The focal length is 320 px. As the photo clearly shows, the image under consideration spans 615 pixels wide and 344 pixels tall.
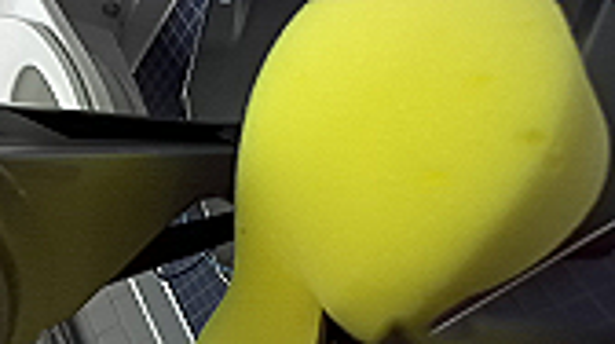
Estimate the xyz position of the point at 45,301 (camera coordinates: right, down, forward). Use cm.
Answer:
(-10.0, 5.0, 12.5)

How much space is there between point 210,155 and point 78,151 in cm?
7.1

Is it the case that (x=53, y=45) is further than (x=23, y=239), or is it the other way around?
(x=53, y=45)

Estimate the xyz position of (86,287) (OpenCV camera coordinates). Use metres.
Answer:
(-0.095, 0.050, 0.142)

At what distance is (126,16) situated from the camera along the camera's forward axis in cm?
101.2

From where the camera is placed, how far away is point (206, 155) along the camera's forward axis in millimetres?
183

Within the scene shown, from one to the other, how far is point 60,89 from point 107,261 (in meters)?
0.678

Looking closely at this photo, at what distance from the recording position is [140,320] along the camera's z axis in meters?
0.988

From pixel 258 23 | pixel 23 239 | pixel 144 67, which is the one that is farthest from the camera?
pixel 144 67

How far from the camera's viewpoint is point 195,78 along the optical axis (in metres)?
0.611

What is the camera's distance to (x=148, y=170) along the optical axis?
5.99 inches

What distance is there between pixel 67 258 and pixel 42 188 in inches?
1.29

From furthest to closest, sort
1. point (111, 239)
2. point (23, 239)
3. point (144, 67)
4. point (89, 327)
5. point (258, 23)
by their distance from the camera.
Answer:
point (144, 67) > point (89, 327) > point (258, 23) > point (111, 239) > point (23, 239)

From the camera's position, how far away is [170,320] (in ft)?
3.469

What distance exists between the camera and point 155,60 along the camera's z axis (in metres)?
1.109

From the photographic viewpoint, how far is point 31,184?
0.110m

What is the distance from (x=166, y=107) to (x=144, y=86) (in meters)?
0.141

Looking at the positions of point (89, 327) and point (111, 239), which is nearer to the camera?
point (111, 239)

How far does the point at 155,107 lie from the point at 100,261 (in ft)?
3.627

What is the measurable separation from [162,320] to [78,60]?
32.08 inches

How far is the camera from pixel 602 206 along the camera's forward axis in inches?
13.07

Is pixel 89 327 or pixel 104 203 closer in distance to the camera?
pixel 104 203

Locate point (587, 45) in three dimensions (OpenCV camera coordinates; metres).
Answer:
(0.278, -0.124, 0.304)
